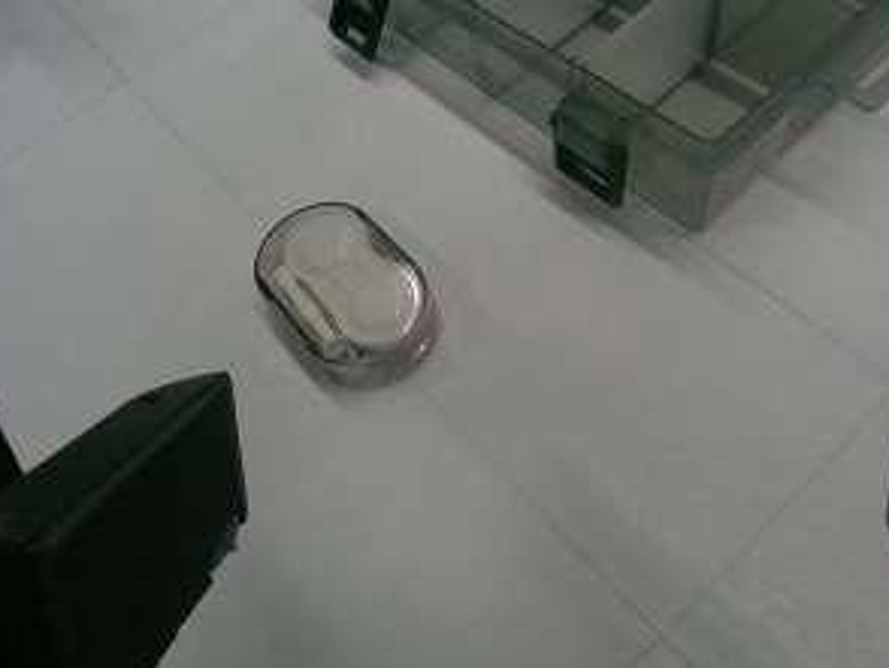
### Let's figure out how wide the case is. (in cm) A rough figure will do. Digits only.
4

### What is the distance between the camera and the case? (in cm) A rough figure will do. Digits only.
19

